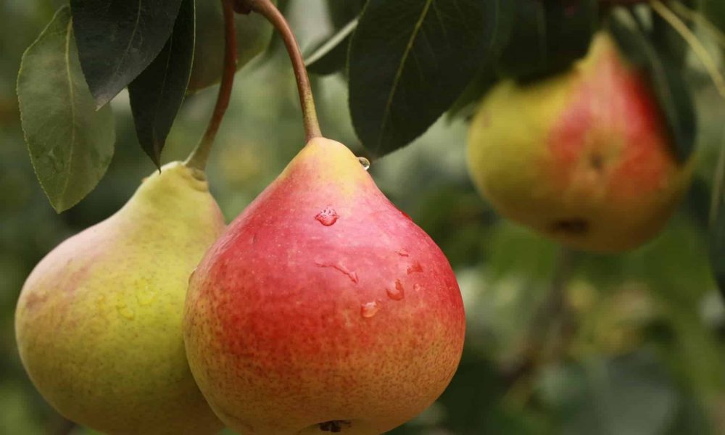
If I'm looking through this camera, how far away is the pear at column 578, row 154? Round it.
0.51 meters

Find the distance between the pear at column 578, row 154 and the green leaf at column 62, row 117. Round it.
0.18 meters

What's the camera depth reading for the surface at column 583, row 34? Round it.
0.50 meters

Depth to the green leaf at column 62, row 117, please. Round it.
0.40 meters

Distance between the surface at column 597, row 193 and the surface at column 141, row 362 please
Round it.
0.19 meters

